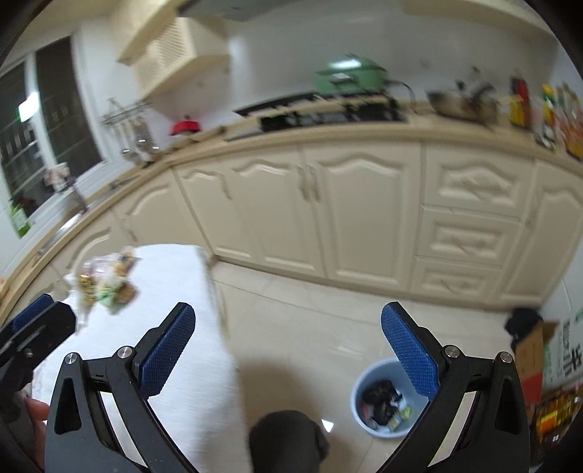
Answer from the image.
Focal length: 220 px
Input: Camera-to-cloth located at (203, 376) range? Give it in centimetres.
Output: 19.4 cm
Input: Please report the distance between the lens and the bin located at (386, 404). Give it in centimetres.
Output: 54.9 cm
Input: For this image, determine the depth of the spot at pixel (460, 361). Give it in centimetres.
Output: 5.4 cm
